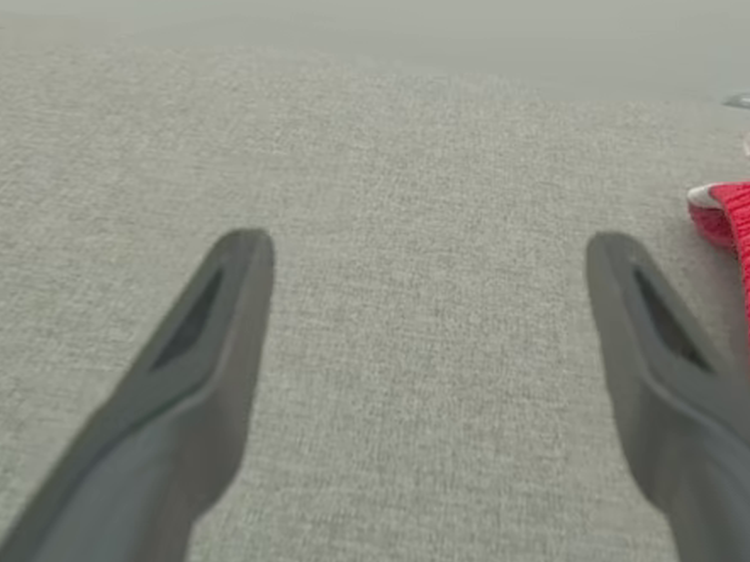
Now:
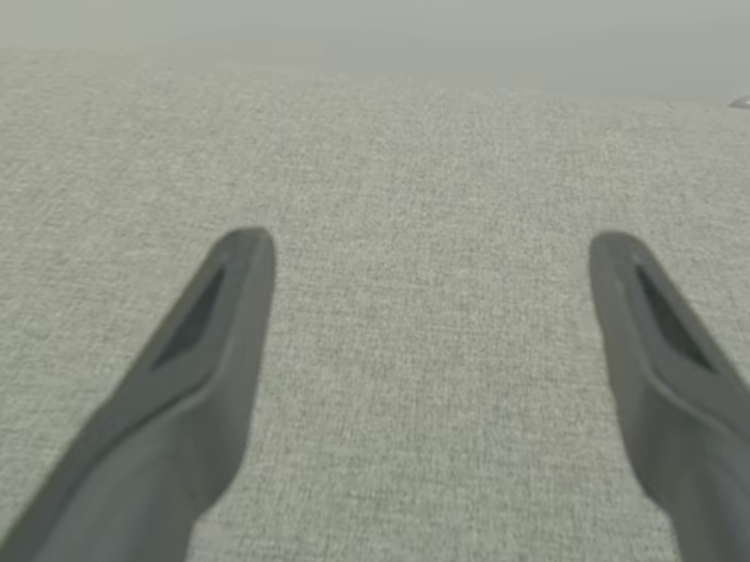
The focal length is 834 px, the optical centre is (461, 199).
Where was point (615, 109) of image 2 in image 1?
[608, 103]
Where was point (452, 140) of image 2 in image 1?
[436, 129]
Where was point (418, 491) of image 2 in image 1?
[378, 517]
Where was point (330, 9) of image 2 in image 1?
out of view
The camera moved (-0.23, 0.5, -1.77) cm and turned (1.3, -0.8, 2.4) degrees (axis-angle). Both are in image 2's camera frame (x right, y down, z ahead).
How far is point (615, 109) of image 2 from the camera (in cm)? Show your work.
In image 1: (608, 103)
Lens distortion: small
Corrected for the turn = (608, 103) rotated by (-1.3, 0.8, -2.4) degrees = (616, 116)
Parallax in y = 116 - 109 = 7 px, too small to triangulate
Estimated depth ≈ 41.1 cm
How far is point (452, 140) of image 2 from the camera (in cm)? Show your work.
In image 1: (436, 129)
Lens distortion: small
Corrected for the turn = (436, 129) rotated by (-1.3, 0.8, -2.4) degrees = (445, 149)
Parallax in y = 149 - 140 = 9 px, too small to triangulate
Estimated depth ≈ 36.2 cm
